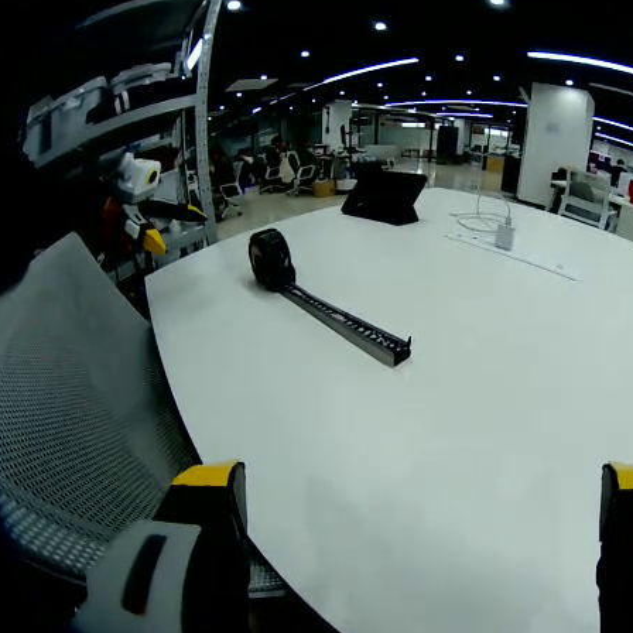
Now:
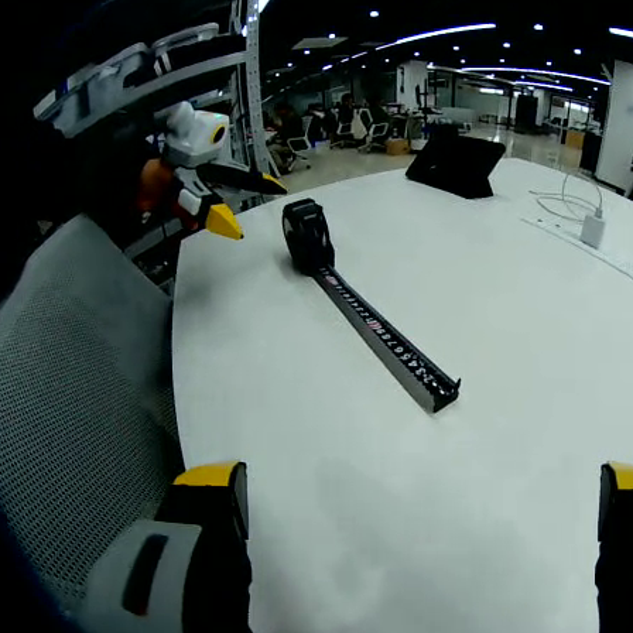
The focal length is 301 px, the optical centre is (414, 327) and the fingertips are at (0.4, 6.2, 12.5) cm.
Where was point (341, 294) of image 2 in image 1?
[306, 301]
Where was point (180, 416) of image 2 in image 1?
[186, 423]
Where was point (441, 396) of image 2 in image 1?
[397, 352]
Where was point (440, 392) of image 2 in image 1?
[396, 350]
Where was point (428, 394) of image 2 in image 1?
[389, 354]
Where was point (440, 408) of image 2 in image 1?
[399, 363]
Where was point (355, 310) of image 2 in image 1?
[320, 310]
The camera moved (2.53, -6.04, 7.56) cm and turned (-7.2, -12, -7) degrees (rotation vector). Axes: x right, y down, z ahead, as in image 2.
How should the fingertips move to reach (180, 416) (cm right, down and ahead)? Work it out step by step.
In image 1: (186, 423)
Lens distortion: large, but it has little effect on this depth
With the camera's turn undone = (186, 423) rotated by (7.2, 12, 7) degrees = (271, 353)
Shift in x = 271 − 180 = 91 px
Pixels from centre = 271 − 414 = -143 px
Depth = (focal length × move right − pixels from centre × move ahead) / shift = (301 × 2.53 − (-143) × 7.56) / 91 = (761.53 − (-1081.08)) / 91 = 1842.61 / 91 = 20.2 cm
Right of the camera ≈ -21.2 cm
Down from the camera ≈ 8.0 cm
From the fingertips = (right, down, depth) − fingertips = (-21.2, 8.0, 20.2) − (0.4, 6.2, 12.5) = (-21.6, 1.8, 7.7) cm
Would the fingertips close on that exact spot? no
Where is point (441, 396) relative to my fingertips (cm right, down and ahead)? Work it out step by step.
In image 1: (397, 352)
Lens distortion: small
With the camera's turn undone = (397, 352) rotated by (7.2, 12, 7) degrees = (460, 316)
Shift in y = 316 − 396 = -80 px
Pixels from centre = 316 − 327 = -11 px
Depth = (focal length × move down − pixels from centre × move ahead) / shift = (301 × (-6.04) − (-11) × 7.56) / (-80) = (-1818.04 − (-83.16)) / (-80) = -1734.88 / (-80) = 21.7 cm
Right of the camera = (x − centre x) × depth / focal length = (441 − 414) × 21.7 / 301 = 1.9 cm
Down from the camera = (y − centre y) × depth / focal length = (396 − 327) × 21.7 / 301 = 5.0 cm
From the fingertips = (right, down, depth) − fingertips = (1.9, 5.0, 21.7) − (0.4, 6.2, 12.5) = (1.5, -1.2, 9.2) cm
Would the fingertips close on that exact spot? no
